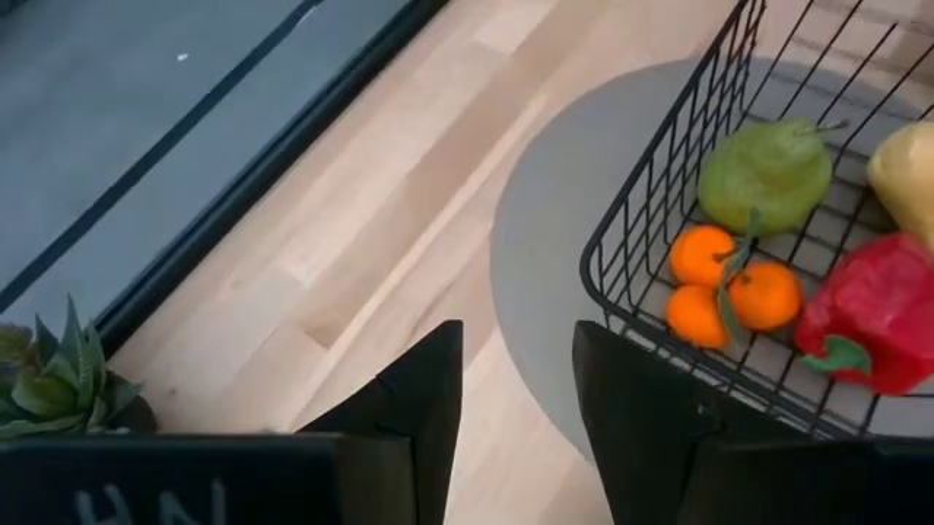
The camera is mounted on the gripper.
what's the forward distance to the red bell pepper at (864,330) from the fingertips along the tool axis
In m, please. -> 0.13 meters
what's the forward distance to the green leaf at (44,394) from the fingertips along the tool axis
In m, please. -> 0.12 meters
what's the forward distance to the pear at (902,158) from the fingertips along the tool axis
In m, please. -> 0.22 meters
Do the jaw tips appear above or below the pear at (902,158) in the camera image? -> below
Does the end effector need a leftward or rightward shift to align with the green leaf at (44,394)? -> left
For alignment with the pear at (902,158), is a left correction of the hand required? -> no
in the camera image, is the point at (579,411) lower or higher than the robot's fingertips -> lower
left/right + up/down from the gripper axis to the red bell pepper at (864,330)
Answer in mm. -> right 207 millimeters, down 66 millimeters
